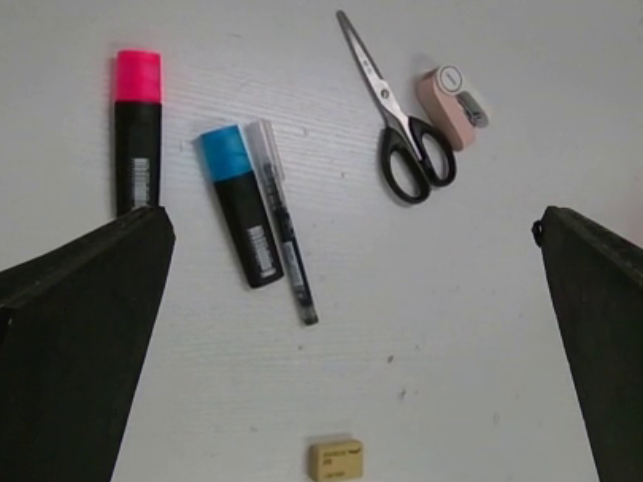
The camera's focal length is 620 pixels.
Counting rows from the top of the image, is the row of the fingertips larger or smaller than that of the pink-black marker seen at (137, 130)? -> larger
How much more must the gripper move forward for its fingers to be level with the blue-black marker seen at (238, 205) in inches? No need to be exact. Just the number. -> 5
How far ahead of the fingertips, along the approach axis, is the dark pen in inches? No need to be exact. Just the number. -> 6
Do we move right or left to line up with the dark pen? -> left
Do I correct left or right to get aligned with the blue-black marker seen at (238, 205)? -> left
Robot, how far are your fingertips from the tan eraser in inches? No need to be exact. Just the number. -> 12
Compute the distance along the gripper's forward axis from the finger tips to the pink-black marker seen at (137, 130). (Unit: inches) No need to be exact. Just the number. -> 6
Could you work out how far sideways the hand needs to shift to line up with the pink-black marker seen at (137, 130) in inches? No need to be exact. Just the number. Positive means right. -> -5
